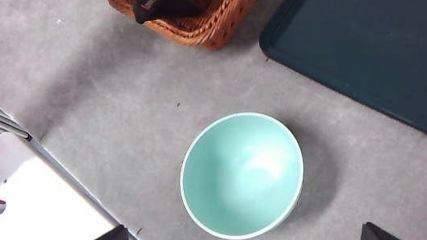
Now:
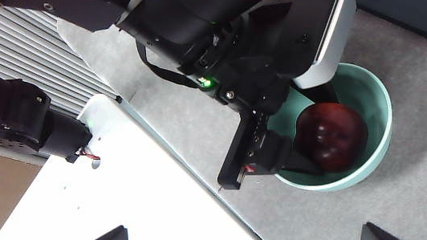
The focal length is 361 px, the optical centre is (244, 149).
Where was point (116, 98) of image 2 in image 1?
[27, 137]
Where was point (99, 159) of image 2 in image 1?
[4, 203]
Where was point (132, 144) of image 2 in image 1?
[43, 186]
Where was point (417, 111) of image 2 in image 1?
[322, 152]
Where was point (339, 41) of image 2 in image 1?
moved
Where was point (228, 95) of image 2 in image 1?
moved
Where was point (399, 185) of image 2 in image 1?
[309, 221]
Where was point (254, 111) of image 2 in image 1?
moved
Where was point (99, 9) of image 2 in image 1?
moved
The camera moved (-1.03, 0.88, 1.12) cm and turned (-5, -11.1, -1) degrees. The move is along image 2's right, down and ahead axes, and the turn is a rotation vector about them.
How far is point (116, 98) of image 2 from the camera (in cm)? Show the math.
Same point in image 1: (27, 137)
Lens distortion: small
With the camera's turn undone = (27, 137) rotated by (5, 11.1, 1) degrees = (113, 105)
Shift in y = 105 - 98 = 7 px, too small to triangulate
Depth by eye ≈ 57.8 cm
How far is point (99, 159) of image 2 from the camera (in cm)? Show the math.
Same point in image 1: (4, 203)
Lens distortion: small
With the camera's turn undone = (4, 203) rotated by (5, 11.1, 1) degrees = (95, 164)
Shift in y = 164 - 159 = 5 px, too small to triangulate
Depth by eye ≈ 53.4 cm
